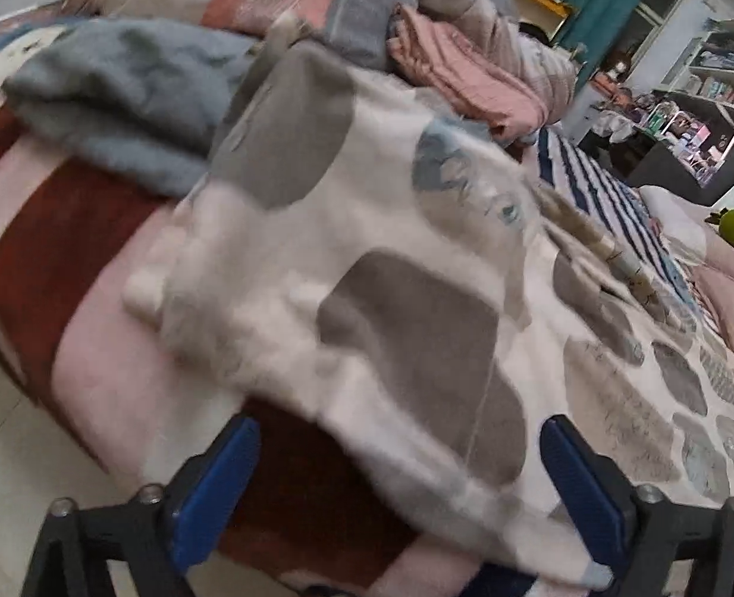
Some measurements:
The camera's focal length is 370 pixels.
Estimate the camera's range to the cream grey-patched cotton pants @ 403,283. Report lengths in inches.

5.0

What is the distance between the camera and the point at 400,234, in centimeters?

13.2

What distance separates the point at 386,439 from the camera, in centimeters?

10.4

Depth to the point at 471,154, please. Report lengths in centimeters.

14.9

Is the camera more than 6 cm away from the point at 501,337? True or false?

True

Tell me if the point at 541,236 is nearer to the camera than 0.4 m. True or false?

True

